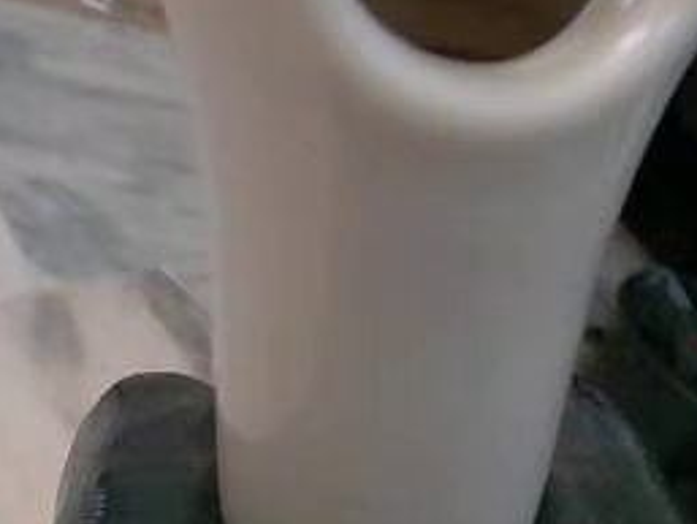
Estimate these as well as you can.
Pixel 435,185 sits 5.8 centimeters from the camera.
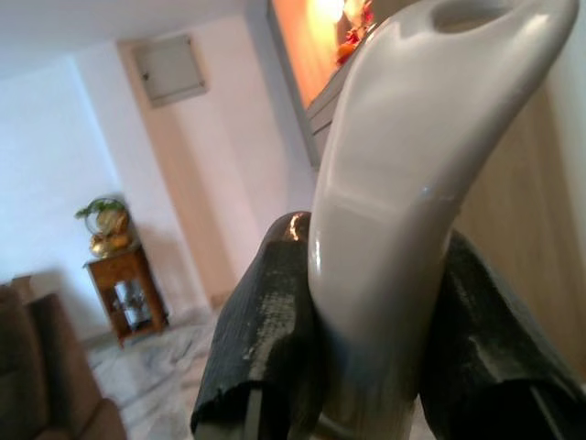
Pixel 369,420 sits 6.8 centimeters from the camera.
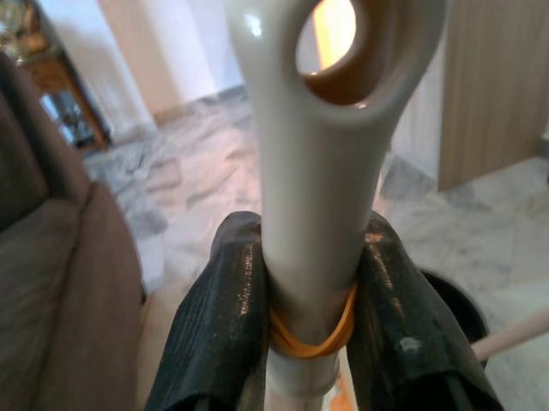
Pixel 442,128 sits 118.8 centimeters from the camera.
